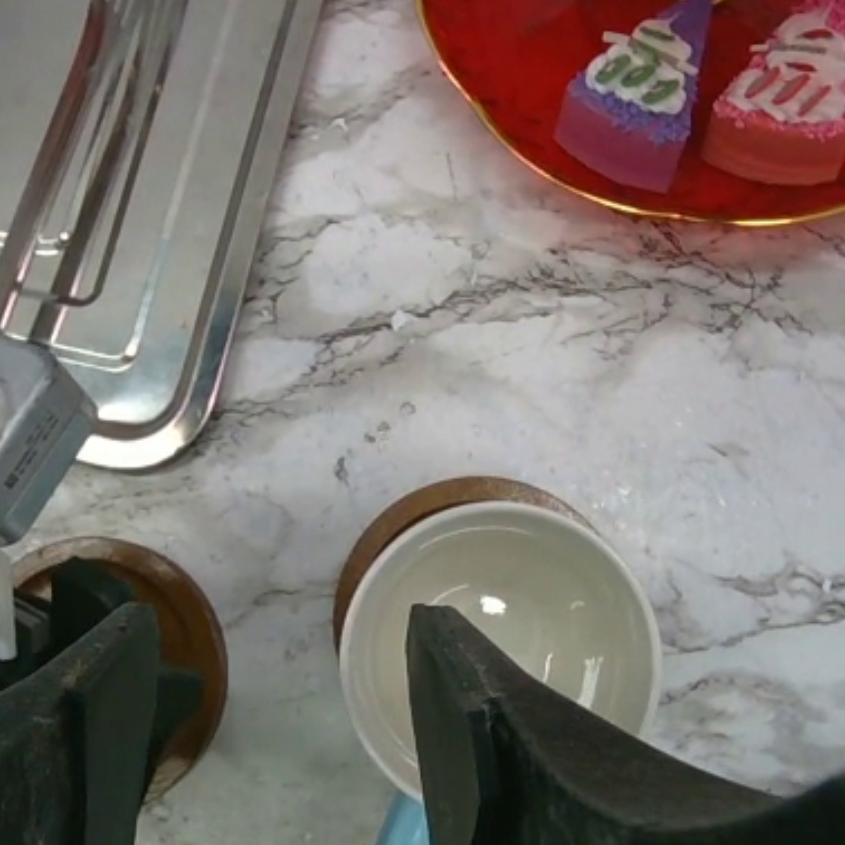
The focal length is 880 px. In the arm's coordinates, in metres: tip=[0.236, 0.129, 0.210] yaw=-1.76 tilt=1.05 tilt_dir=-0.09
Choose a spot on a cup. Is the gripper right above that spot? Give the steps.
Cup: at (533, 577)
Going straight down, the gripper lands at: (344, 635)
Offset right in the image ≈ 0.050 m
Offset up in the image ≈ 0.015 m
Image right, in the arm's axes = (cos(yaw), sin(yaw)) = (cos(-1.76), sin(-1.76)) = (-0.188, -0.982)
Image up, in the arm's axes = (-sin(yaw), cos(yaw)) = (0.982, -0.188)
Move = offset right · image right + offset up · image up = 0.050 · (-0.188, -0.982) + 0.015 · (0.982, -0.188) = (0.005, -0.052) m
Goal = tip + move = (0.236, 0.129) + (0.005, -0.052) = (0.241, 0.077) m
Distance to move = √(0.005² + (-0.052)²) = 0.052 m
Lined up (within 0.02 m)? 0.052 ≥ 0.02, so no
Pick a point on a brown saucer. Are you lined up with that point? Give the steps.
Brown saucer: at (191, 631)
Going straight down, the gripper lands at: (344, 635)
Offset right in the image ≈ -0.072 m
Offset up in the image ≈ 0.005 m
Image right, in the arm's axes = (cos(yaw), sin(yaw)) = (cos(-1.76), sin(-1.76)) = (-0.188, -0.982)
Image up, in the arm's axes = (-sin(yaw), cos(yaw)) = (0.982, -0.188)
Move = offset right · image right + offset up · image up = -0.072 · (-0.188, -0.982) + 0.005 · (0.982, -0.188) = (0.018, 0.070) m
Goal = tip + move = (0.236, 0.129) + (0.018, 0.070) = (0.254, 0.199) m
Distance to move = √(0.018² + 0.070²) = 0.072 m
Lined up (within 0.02 m)? 0.072 ≥ 0.02, so no
